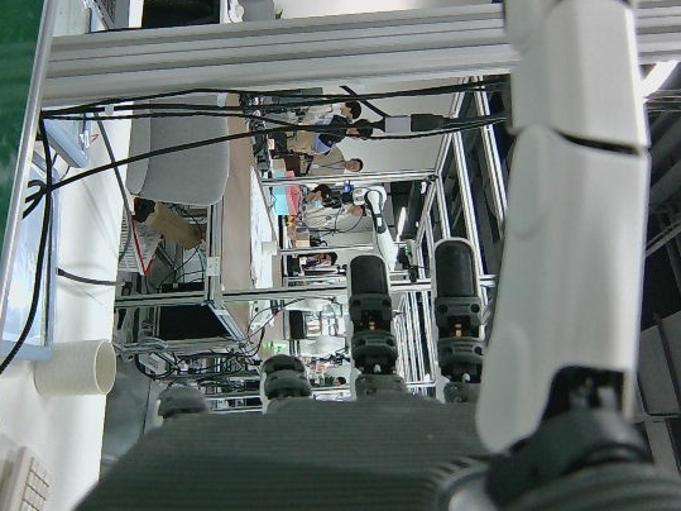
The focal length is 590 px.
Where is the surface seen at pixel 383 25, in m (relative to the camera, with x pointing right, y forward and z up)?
(0.039, 0.526, 0.207)

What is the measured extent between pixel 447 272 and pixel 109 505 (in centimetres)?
15.6

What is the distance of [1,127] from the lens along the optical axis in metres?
0.31

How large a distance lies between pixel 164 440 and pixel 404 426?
0.138 feet

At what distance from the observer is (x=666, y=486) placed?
0.07 m

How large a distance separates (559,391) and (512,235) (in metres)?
0.02

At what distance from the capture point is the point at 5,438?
0.74 metres

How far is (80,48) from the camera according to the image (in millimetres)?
523

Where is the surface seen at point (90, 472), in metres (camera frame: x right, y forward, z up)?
(-0.433, 1.006, -0.375)

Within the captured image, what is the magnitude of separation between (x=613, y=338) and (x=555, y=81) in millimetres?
37

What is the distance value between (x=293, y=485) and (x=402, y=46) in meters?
0.49

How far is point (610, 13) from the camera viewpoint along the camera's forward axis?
3.37 inches

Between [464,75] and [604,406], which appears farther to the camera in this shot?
[464,75]

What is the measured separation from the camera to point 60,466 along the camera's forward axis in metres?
0.89

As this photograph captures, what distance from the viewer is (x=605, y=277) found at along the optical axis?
0.258 ft

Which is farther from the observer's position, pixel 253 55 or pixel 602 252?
pixel 253 55

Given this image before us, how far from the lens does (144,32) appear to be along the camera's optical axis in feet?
1.74

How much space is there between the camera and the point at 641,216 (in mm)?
80

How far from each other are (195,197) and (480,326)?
1.63 meters

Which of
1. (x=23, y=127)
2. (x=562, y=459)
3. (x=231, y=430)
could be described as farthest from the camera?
(x=23, y=127)

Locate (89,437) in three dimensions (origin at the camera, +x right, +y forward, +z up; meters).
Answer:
(-0.434, 1.004, -0.314)

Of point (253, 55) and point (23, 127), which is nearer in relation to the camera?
point (23, 127)

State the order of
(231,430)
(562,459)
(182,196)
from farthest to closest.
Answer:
1. (182,196)
2. (231,430)
3. (562,459)
